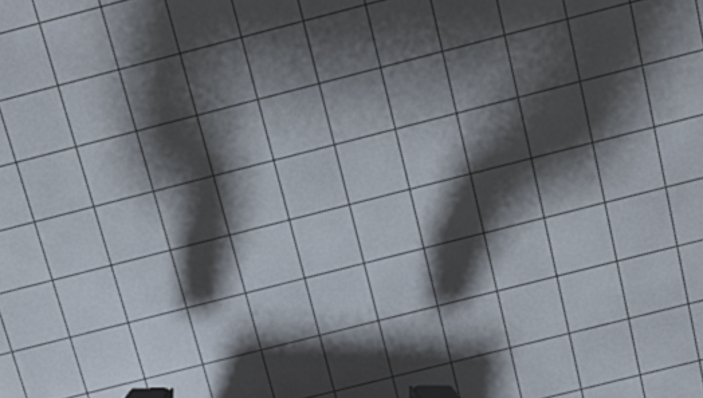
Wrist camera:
The depth of the point at (419, 14) is 18.2 centimetres.
From the viewpoint of this photo, the point at (674, 304) is 20.0 centimetres away.
Measured from the camera, the point at (670, 278) is 19.9 centimetres away.
